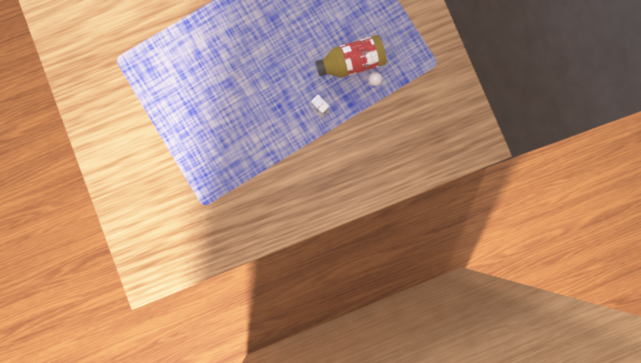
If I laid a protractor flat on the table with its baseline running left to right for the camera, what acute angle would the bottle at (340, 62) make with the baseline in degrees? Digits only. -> 17
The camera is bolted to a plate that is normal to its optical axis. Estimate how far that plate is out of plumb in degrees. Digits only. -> 85
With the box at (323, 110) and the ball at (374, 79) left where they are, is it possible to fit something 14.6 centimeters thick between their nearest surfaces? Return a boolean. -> false
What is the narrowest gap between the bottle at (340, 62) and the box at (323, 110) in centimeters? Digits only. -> 3.9
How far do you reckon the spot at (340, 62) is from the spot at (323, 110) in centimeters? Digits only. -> 9.2
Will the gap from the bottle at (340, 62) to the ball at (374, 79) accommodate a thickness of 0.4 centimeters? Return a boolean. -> true
